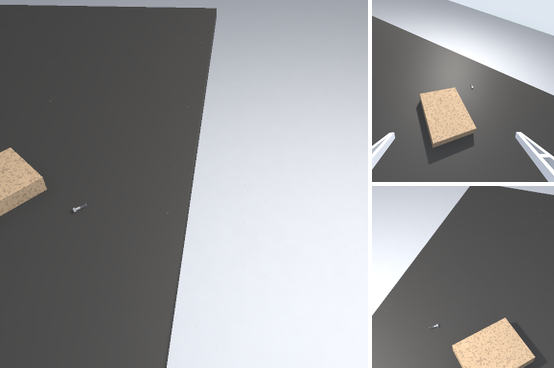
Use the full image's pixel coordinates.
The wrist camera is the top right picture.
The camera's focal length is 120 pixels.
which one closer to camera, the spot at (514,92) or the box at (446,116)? The box at (446,116).
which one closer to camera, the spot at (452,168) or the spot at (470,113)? The spot at (452,168).
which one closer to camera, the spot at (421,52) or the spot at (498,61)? The spot at (421,52).
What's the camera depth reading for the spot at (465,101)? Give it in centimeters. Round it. 38 centimetres.
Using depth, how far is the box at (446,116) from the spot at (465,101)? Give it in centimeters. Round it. 11 centimetres.
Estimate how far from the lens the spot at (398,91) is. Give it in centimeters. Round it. 35 centimetres.
